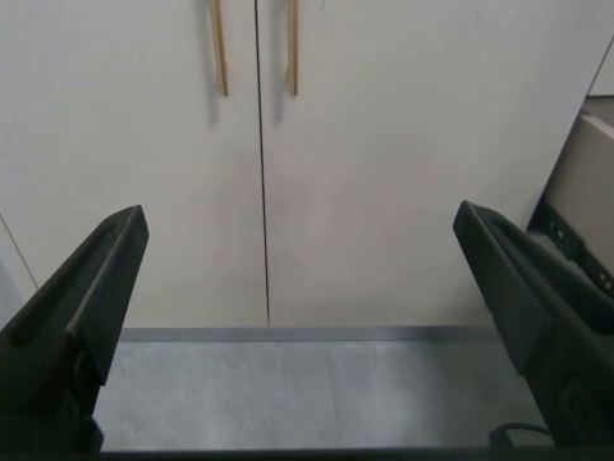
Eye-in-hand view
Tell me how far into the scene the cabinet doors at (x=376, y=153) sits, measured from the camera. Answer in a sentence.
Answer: Looking through the camera, the cabinet doors at (x=376, y=153) is about 0.526 m away.
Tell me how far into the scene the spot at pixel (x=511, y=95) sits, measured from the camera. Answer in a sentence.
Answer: Looking through the camera, the spot at pixel (x=511, y=95) is about 0.491 m away.
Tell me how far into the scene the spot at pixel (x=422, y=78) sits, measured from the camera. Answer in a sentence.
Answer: Looking through the camera, the spot at pixel (x=422, y=78) is about 0.471 m away.
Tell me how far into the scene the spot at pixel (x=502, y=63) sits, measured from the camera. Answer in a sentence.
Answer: Looking through the camera, the spot at pixel (x=502, y=63) is about 0.467 m away.
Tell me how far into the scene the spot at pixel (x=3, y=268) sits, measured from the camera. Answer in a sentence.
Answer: Looking through the camera, the spot at pixel (x=3, y=268) is about 0.594 m away.
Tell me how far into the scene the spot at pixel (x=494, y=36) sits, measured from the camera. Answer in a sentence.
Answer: Looking through the camera, the spot at pixel (x=494, y=36) is about 0.449 m away.
